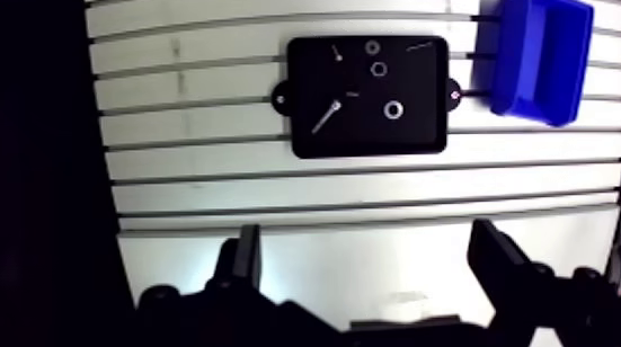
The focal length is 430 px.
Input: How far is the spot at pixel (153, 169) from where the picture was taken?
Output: 0.560 m.
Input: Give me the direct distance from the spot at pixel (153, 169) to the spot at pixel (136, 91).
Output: 0.108 m.
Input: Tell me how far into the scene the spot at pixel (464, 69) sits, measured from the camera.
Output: 0.528 m.
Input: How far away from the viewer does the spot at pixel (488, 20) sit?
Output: 0.511 m.
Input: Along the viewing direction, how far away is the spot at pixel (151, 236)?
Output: 0.581 m.
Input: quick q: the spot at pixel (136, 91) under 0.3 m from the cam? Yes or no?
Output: No.
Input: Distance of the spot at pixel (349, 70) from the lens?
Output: 0.522 m.
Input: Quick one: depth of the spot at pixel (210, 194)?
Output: 0.573 m.
